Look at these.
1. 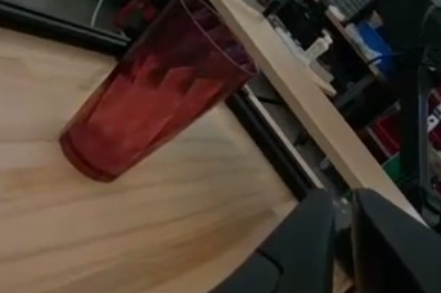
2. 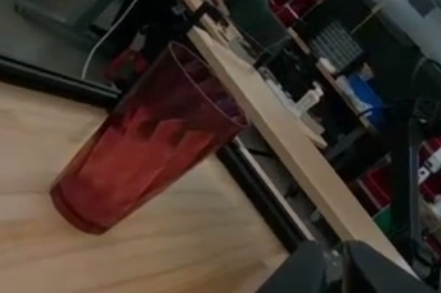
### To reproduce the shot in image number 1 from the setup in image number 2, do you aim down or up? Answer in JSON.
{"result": "down"}

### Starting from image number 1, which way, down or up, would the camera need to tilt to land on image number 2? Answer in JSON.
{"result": "up"}

